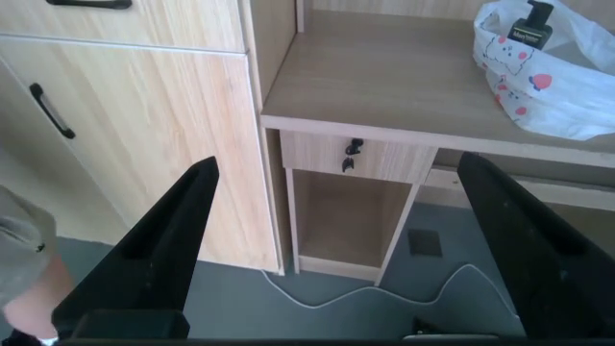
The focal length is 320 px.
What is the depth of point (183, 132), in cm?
60.1
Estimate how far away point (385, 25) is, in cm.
75.9
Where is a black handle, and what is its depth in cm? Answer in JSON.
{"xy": [36, 92], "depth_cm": 56.5}
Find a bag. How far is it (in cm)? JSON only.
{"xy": [553, 91], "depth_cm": 48.4}
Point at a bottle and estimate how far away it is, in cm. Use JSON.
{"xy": [530, 33], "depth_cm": 56.4}
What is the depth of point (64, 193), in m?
0.83
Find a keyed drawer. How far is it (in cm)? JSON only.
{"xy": [389, 161], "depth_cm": 60.0}
